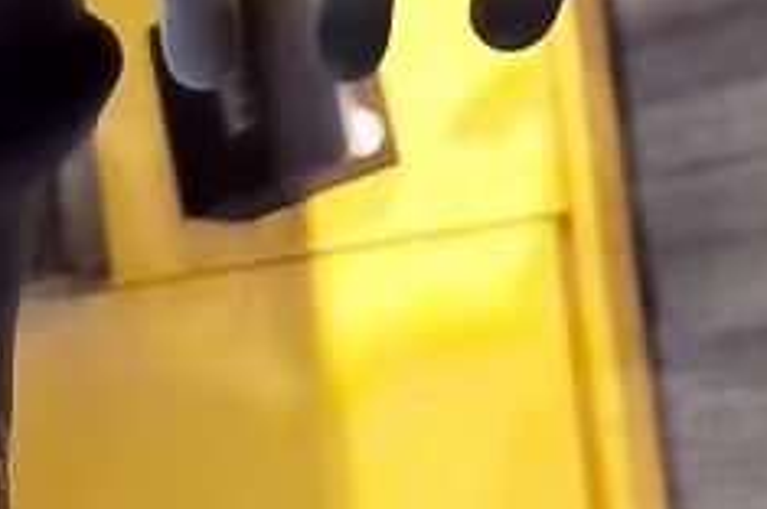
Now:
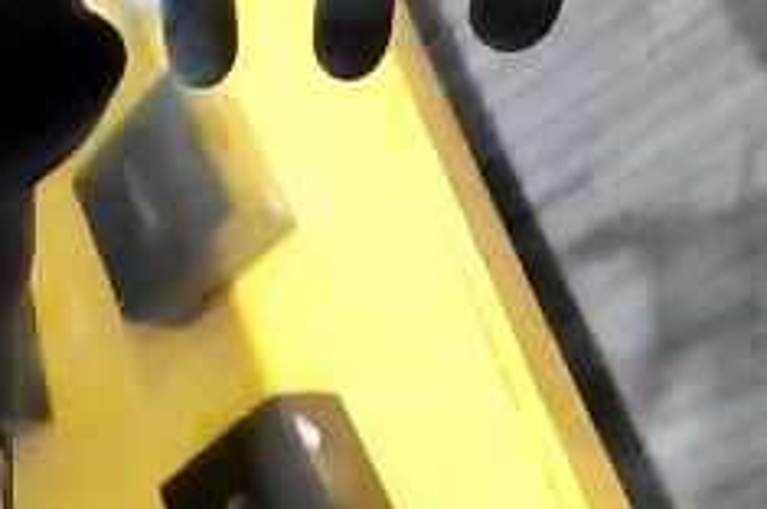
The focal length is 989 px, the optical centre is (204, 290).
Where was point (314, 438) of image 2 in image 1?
hidden
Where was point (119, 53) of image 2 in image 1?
on the gripper
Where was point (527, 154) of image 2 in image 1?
out of view
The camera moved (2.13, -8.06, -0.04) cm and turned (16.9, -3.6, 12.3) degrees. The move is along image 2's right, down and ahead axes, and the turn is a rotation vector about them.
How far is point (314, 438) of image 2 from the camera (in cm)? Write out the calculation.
In image 1: hidden, so can't triangulate
Depth ≈ 50.8 cm
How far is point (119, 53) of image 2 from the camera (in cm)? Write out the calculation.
In image 1: it moves with the camera, so can't triangulate
Depth ≈ 6.8 cm
